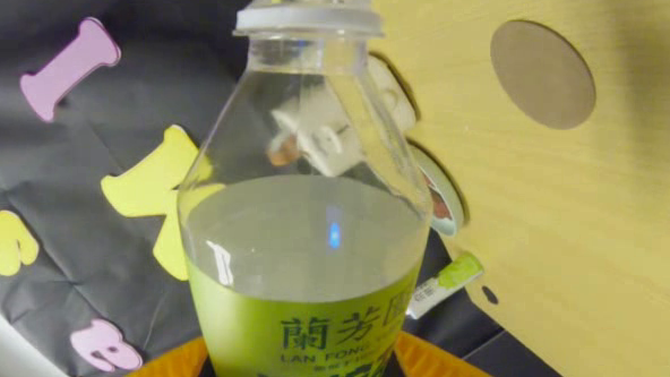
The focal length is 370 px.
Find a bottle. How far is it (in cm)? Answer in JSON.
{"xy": [302, 190], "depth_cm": 7.1}
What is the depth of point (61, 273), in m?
0.799
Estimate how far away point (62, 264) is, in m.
0.795
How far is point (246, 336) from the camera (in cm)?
7.8
